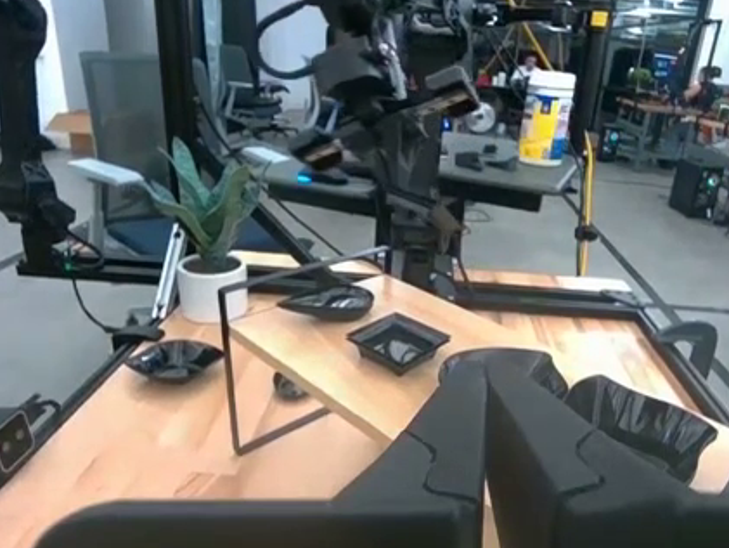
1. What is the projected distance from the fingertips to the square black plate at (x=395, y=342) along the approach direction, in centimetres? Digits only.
31.5
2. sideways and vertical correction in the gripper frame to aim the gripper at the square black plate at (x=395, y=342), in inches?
left 1.6, down 5.8
